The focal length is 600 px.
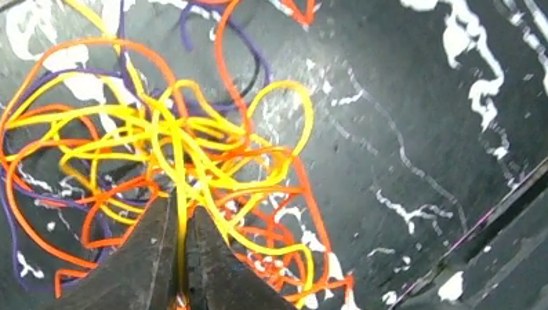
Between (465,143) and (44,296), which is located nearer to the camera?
(44,296)

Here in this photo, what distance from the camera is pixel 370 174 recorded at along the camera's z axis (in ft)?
0.950

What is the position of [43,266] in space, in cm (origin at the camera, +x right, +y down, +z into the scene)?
(-9.8, 4.8, 24.4)

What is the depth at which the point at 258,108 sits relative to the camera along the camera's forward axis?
10.55 inches

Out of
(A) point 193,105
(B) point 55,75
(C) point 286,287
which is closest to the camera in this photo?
(B) point 55,75

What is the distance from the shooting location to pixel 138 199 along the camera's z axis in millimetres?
252

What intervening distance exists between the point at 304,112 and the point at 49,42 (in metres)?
0.116

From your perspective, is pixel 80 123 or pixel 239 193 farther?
pixel 239 193

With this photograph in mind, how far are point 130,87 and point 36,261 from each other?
0.084 meters

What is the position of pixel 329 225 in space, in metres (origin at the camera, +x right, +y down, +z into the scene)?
(0.024, 0.033, 0.285)

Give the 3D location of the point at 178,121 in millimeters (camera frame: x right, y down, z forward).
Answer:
(-42, -14, 255)

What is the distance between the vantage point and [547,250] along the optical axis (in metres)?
0.330

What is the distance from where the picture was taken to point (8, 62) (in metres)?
0.231

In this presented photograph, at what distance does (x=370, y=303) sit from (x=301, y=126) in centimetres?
9.3

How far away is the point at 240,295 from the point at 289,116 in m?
0.192

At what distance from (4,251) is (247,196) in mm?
107

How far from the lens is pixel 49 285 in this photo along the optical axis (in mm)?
245

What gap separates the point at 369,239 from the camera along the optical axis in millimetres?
293

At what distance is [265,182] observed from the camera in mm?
270

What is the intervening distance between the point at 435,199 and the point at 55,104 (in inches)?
7.24

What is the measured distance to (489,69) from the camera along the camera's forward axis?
30.5cm

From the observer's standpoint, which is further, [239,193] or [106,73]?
[239,193]

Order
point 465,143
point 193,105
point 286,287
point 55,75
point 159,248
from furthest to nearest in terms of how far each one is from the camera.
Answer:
point 465,143
point 286,287
point 193,105
point 55,75
point 159,248
